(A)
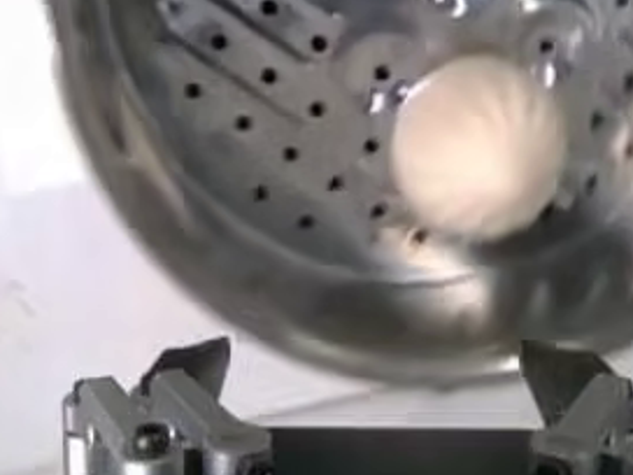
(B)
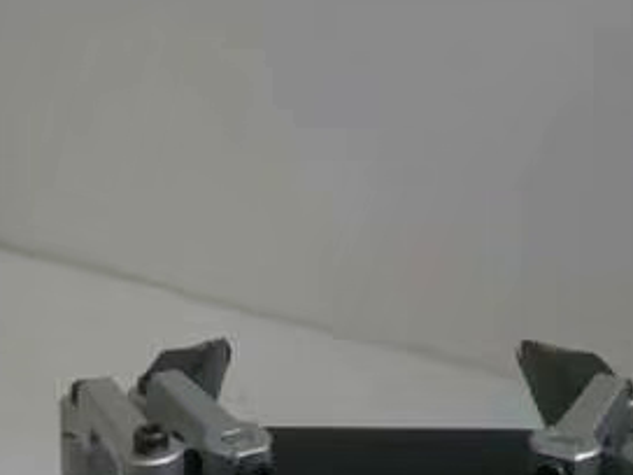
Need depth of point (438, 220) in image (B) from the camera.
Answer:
That's 0.522 metres.
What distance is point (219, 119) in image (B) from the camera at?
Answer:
0.546 metres.
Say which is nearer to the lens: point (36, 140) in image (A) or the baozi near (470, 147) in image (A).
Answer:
Going with the baozi near (470, 147) in image (A).
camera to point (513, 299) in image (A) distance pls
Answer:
Estimated at 0.331 metres.
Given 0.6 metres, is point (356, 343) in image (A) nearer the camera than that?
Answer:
yes
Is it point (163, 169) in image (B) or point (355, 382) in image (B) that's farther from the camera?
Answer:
Probably point (163, 169) in image (B).
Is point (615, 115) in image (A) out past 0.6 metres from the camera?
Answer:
no
